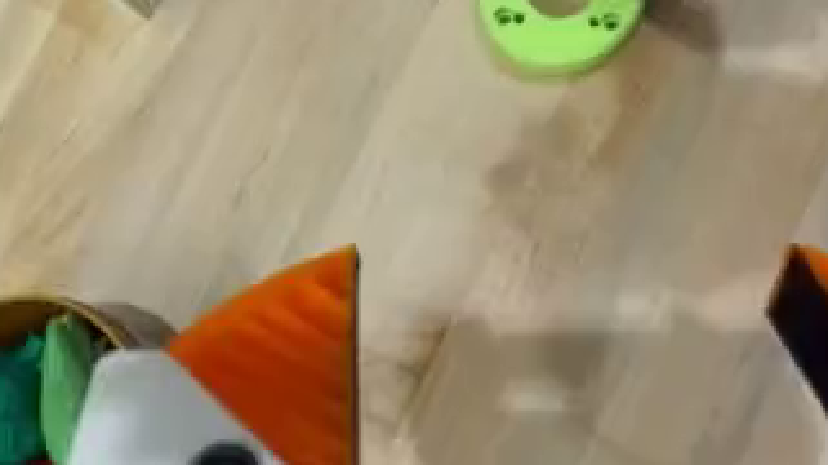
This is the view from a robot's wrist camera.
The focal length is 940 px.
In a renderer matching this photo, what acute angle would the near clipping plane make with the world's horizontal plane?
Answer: about 15°
